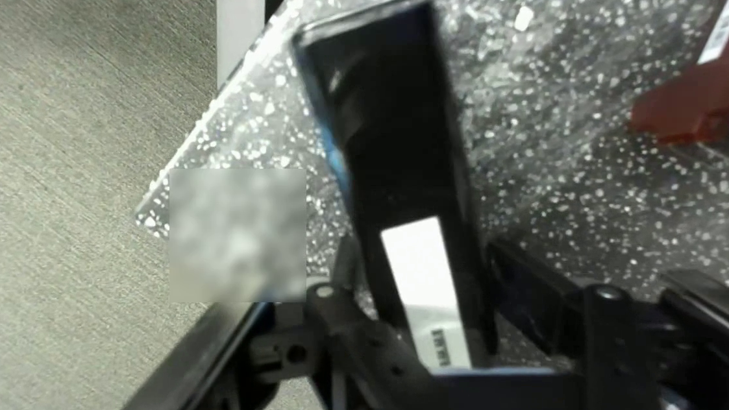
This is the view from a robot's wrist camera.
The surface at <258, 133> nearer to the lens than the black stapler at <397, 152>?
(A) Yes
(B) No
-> B
